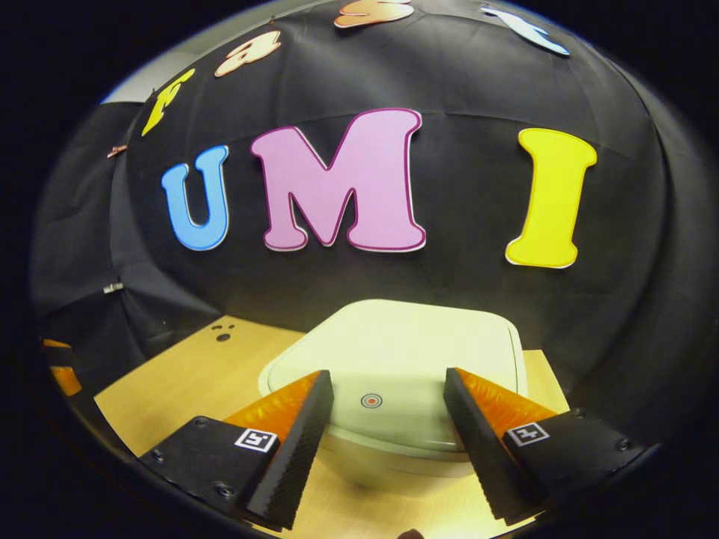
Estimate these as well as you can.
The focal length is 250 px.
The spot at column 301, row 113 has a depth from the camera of 15 inches.
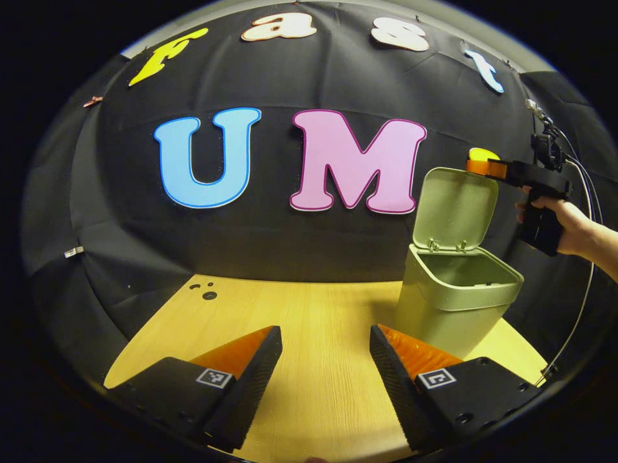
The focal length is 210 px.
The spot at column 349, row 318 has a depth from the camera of 21 inches.
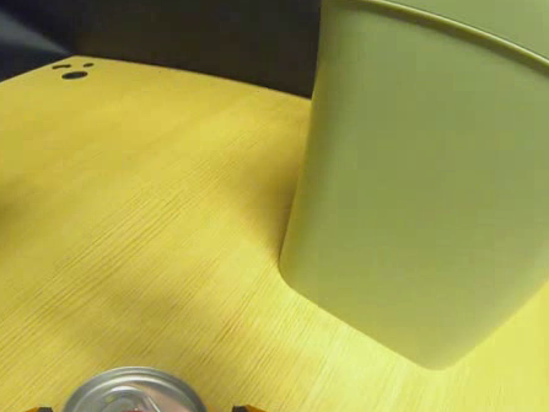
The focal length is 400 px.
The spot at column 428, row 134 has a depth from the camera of 8 inches.
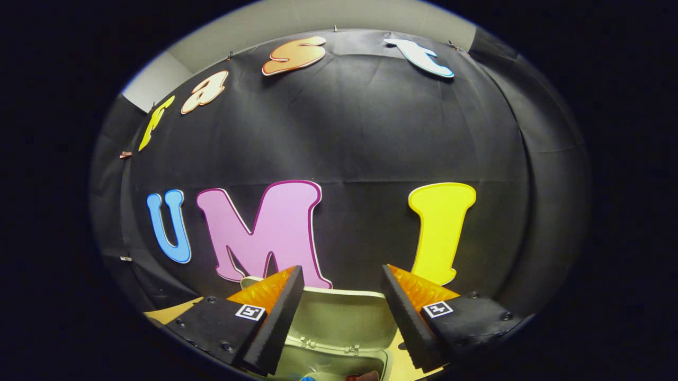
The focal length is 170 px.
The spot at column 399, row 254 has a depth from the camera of 12 inches.
